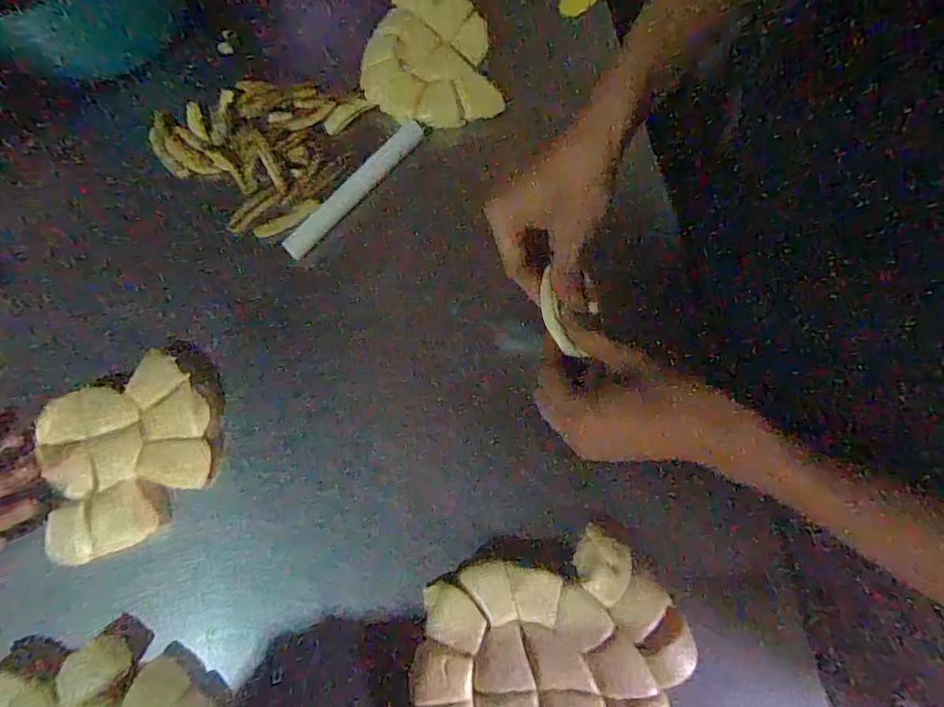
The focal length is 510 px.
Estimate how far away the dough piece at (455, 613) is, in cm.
40.5
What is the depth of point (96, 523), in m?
0.41
